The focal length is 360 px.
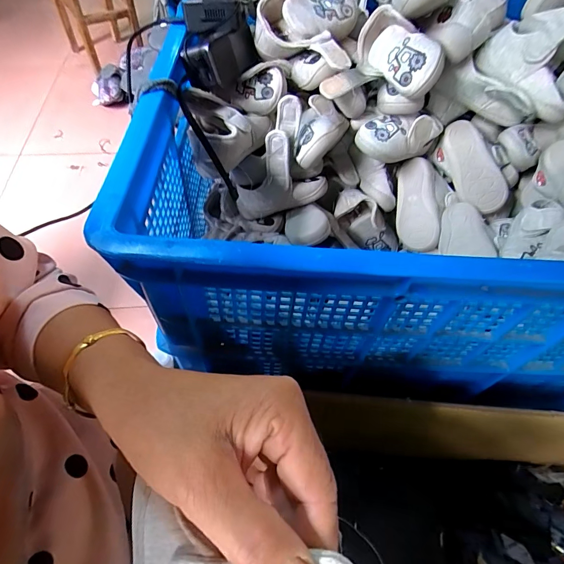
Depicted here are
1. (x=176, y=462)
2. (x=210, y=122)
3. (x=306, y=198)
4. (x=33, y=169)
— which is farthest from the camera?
(x=33, y=169)

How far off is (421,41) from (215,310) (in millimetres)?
460

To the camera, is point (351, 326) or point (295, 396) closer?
point (295, 396)

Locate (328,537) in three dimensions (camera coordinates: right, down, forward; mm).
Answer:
(18, 99, 141)

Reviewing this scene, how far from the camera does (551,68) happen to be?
502mm

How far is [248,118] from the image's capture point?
522 millimetres

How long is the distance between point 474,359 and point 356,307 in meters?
0.20

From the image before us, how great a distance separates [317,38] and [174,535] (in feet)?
1.84

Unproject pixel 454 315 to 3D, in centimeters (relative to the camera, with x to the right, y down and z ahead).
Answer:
(18.0, 3.5, 38.0)

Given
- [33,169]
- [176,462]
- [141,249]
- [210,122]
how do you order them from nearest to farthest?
1. [176,462]
2. [141,249]
3. [210,122]
4. [33,169]

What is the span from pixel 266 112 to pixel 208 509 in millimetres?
524

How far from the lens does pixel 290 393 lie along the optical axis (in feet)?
0.52

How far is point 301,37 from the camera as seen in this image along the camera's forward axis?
503 mm

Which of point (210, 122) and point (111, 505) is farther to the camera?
point (210, 122)

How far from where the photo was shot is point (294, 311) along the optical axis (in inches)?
14.83

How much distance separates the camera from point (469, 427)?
20.09 inches

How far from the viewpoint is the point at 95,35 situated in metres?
1.60

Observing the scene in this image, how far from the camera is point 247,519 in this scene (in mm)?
129

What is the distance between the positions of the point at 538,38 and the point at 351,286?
0.45 metres

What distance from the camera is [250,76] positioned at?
52.2 centimetres

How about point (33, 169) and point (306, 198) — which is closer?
point (306, 198)

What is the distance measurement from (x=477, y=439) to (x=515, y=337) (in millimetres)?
223

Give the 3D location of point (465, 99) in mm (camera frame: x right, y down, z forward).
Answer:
(288, -287, 574)
